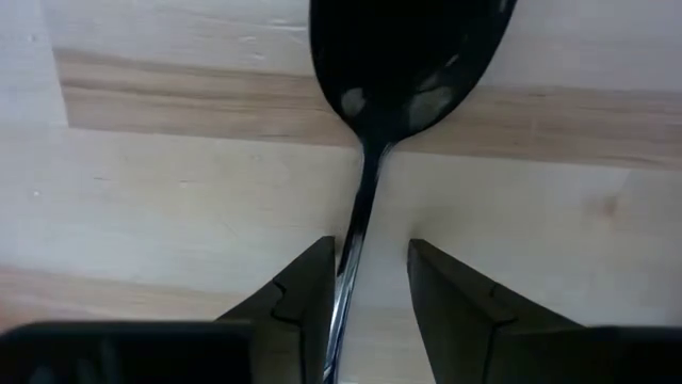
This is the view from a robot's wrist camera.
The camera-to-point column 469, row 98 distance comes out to 95 mm.
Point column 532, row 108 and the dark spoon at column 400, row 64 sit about 39 mm from each other.
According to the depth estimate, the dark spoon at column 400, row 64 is 88 mm from the camera.
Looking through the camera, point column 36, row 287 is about 127 mm away.
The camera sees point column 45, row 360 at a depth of 34 mm.
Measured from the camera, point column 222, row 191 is 109 mm away.
